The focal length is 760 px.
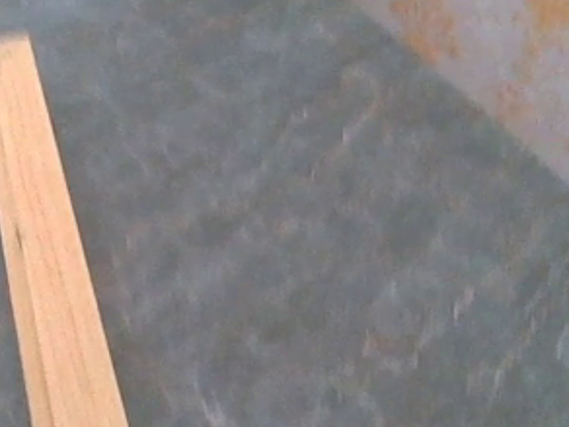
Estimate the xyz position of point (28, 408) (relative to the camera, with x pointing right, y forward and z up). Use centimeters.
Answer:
(-7.4, 20.9, -5.6)

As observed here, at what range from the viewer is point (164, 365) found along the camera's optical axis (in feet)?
0.742

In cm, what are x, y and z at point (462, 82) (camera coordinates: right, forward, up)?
(9.1, 42.3, 6.7)

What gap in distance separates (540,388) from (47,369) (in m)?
0.146

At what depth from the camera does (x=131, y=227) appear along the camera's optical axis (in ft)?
0.877

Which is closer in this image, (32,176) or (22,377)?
(22,377)

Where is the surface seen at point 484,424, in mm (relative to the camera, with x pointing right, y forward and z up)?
(57, 226, -61)

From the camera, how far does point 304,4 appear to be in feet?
1.285

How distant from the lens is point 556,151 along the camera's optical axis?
385 mm

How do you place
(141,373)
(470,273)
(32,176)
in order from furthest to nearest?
(470,273) > (32,176) > (141,373)

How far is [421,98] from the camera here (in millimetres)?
343

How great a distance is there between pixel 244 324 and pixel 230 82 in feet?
0.435

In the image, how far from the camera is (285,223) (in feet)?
0.911

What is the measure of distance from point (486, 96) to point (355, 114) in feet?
0.364

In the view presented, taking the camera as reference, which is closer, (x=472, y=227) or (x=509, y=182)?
(x=472, y=227)

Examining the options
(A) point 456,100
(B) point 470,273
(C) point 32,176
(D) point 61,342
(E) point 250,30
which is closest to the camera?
(D) point 61,342

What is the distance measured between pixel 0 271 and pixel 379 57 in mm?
201

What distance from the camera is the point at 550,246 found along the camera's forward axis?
11.15 inches

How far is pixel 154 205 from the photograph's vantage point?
0.276 m

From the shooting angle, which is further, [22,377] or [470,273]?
[470,273]

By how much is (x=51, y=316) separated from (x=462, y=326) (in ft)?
0.426

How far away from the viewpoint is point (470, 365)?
241mm

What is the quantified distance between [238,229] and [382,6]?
23.8 cm
